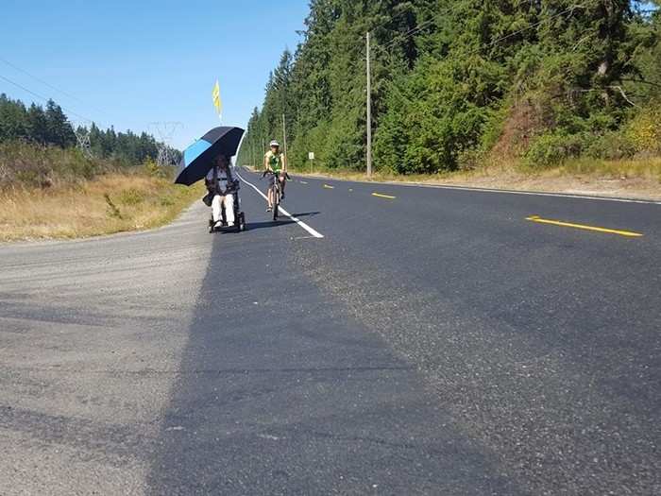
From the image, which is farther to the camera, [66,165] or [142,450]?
[66,165]

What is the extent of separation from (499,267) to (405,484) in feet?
13.9

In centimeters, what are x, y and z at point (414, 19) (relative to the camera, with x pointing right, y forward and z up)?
(835, 5506, 2282)

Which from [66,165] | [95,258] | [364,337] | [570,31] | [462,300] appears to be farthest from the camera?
[66,165]

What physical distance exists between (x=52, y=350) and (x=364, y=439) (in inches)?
113

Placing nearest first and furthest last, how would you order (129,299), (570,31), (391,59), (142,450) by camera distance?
(142,450)
(129,299)
(570,31)
(391,59)

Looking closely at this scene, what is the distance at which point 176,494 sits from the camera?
2275 millimetres

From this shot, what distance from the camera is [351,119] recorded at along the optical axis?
5306 cm

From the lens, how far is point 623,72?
2628cm

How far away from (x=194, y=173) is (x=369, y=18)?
4496cm

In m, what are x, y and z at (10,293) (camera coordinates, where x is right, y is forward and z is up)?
(-3.80, 6.56, -0.54)

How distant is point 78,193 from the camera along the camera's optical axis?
2373 cm

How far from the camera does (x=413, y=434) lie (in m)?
2.63

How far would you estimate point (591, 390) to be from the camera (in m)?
2.96

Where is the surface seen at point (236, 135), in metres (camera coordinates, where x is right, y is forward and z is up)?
(-1.93, 11.34, 2.31)

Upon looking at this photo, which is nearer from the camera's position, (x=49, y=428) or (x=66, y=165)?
(x=49, y=428)

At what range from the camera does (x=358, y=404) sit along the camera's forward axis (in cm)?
299

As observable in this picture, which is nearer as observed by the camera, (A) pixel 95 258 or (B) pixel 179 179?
(A) pixel 95 258

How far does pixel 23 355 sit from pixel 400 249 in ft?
16.1

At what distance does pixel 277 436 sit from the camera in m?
2.71

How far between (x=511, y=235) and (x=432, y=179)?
25.7 metres

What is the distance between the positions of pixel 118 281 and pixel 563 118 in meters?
24.8

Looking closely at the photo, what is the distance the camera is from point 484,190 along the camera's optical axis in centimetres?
1900
